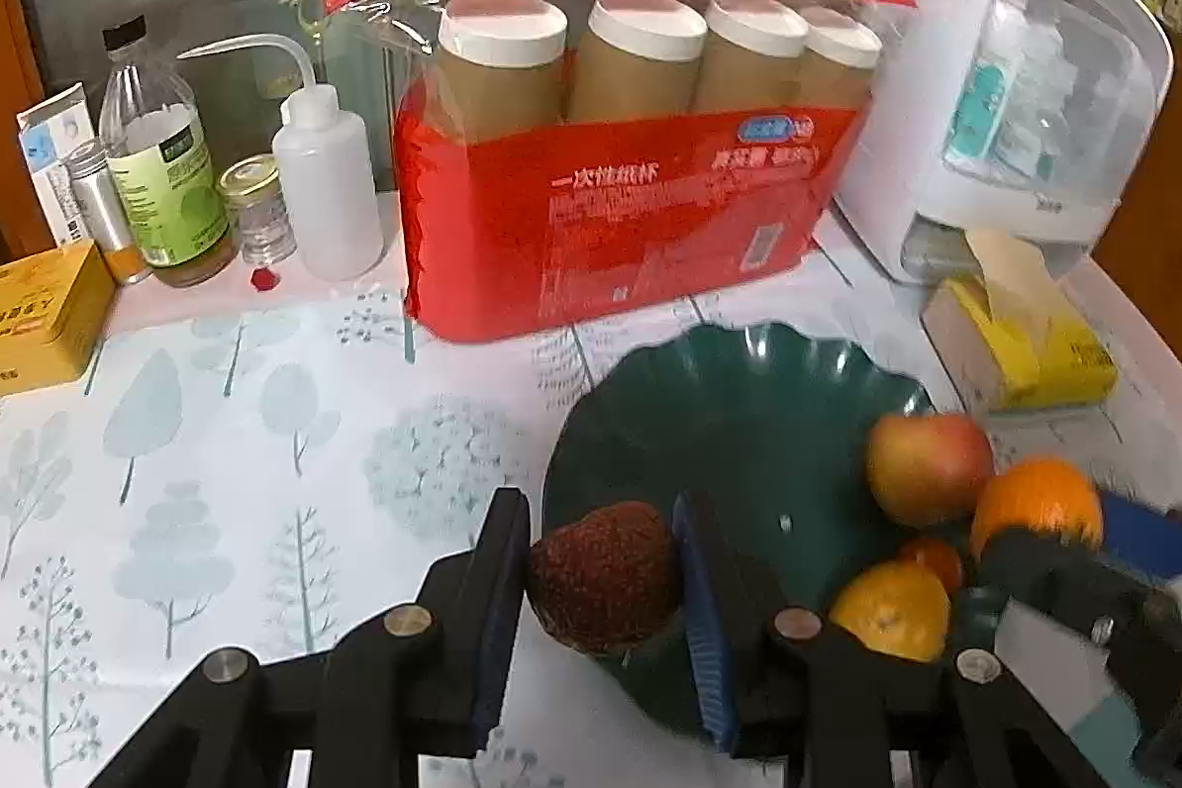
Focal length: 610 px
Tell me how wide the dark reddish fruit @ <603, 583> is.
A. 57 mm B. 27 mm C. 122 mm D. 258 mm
B.

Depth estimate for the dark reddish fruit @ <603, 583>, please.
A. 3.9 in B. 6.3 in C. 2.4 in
A.

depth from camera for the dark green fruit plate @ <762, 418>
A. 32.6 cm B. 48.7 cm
A.

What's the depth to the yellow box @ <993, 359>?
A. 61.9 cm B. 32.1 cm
B.

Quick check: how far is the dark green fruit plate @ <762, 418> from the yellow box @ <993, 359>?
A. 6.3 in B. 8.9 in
A.

